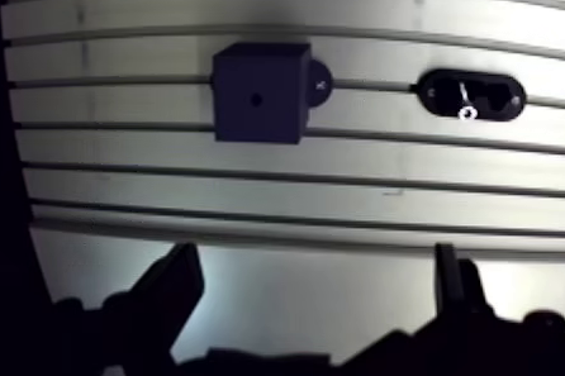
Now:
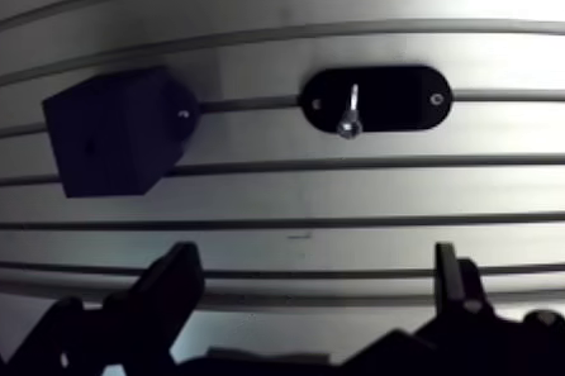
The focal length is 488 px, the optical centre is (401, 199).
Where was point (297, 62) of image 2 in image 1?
[418, 60]
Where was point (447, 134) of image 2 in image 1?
[516, 126]
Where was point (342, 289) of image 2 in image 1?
[415, 239]
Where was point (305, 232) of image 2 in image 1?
[397, 190]
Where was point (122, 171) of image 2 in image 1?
[281, 123]
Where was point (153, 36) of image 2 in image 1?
[301, 19]
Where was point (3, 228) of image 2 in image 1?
[91, 170]
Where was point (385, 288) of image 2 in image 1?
[449, 240]
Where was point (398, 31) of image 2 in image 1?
[494, 48]
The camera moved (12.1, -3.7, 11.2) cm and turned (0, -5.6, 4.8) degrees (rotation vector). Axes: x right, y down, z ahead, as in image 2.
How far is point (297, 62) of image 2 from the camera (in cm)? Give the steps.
Same point in image 1: (418, 60)
Lens distortion: too large to triangulate
Estimated depth ~ 32.6 cm
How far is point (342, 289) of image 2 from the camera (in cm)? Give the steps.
Same point in image 1: (415, 239)
Lens distortion: small
Corrected for the turn = (415, 239) rotated by (0, 5.6, -4.8) degrees = (466, 236)
Parallax in x = 466 - 342 = 124 px
Pixels from centre = 466 - 401 = 65 px
Depth = (focal length * move right - pixels from centre * move ahead) / parallax = (488 * 12.1 - 65 * 11.2) / 124 = (5904.8 - 728) / 124 = 5176.8 / 124 = 41.7 cm
